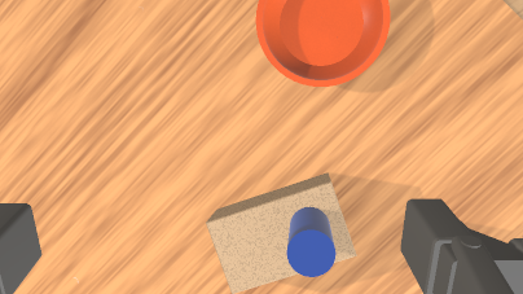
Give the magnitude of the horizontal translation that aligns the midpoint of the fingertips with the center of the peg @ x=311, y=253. Approximately 3 cm.
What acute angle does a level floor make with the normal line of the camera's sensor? Approximately 82 deg.
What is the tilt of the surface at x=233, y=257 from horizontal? Approximately 0 deg.
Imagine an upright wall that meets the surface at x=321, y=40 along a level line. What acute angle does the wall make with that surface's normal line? Approximately 0 deg.
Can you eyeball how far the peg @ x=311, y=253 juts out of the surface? Approximately 4 cm.
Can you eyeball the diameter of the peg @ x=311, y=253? Approximately 2 cm.
